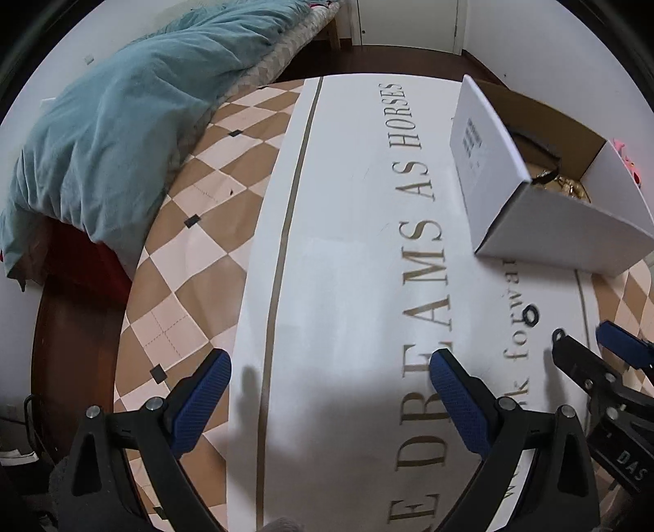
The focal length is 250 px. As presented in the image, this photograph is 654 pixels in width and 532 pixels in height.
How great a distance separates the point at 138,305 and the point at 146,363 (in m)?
0.05

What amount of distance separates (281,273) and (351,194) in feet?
0.24

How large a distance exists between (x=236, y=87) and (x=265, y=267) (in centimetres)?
35.8

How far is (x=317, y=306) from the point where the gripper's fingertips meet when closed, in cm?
2.2

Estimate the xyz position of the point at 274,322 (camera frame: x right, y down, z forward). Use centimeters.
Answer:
(-3.1, 2.5, 13.9)

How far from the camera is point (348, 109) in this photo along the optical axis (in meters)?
0.21

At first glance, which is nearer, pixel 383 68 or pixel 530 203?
pixel 530 203

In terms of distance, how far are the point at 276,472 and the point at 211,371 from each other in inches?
2.82

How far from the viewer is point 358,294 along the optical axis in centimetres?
14.0

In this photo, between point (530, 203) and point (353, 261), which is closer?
point (530, 203)

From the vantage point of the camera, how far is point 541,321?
11.7 centimetres

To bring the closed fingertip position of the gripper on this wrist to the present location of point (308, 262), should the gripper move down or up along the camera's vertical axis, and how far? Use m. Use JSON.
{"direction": "up", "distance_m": 0.044}

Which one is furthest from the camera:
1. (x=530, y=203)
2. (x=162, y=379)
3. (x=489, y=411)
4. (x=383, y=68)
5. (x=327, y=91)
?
(x=383, y=68)

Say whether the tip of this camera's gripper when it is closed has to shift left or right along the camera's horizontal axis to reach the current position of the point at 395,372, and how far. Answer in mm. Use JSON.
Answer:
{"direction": "right", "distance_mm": 35}

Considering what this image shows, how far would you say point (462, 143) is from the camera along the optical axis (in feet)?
0.48

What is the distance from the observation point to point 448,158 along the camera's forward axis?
0.17 meters

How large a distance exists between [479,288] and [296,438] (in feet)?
0.44

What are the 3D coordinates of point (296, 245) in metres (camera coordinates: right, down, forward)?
(-0.020, -0.021, 0.157)

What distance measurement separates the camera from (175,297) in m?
0.15

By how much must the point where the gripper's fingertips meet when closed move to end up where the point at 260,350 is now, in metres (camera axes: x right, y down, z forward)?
(-0.039, 0.006, 0.003)

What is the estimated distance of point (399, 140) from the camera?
18.8 centimetres

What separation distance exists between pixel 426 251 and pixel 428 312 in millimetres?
38

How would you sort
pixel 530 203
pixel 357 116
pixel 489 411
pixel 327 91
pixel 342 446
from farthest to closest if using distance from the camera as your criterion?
pixel 327 91 > pixel 357 116 > pixel 342 446 > pixel 530 203 > pixel 489 411

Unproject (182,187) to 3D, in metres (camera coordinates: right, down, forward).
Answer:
(-0.139, -0.087, 0.198)

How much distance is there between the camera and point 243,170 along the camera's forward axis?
0.635 feet

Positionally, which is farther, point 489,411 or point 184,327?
point 184,327

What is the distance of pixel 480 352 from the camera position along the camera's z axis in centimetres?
11.8
